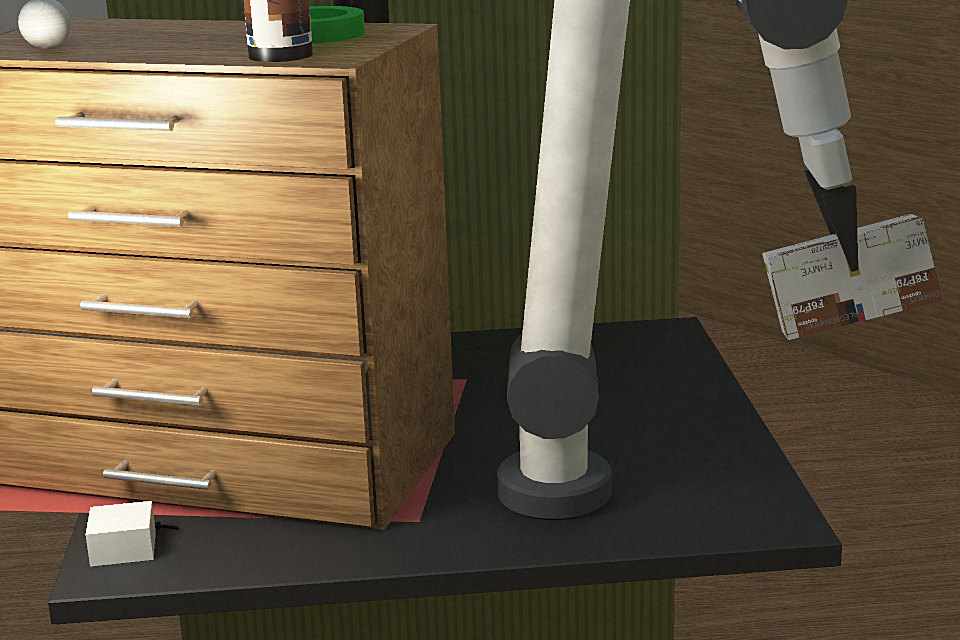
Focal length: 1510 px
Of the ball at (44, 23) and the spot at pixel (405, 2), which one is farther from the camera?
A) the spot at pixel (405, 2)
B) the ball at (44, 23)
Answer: A
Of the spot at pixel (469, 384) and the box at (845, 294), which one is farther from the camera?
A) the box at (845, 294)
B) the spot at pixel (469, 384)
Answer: B
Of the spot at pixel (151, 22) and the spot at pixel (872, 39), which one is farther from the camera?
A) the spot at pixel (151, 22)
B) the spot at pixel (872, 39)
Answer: B
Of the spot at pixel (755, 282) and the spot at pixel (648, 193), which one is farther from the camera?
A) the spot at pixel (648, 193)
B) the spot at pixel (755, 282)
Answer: B
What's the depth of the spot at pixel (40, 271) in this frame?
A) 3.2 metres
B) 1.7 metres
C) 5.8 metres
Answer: B
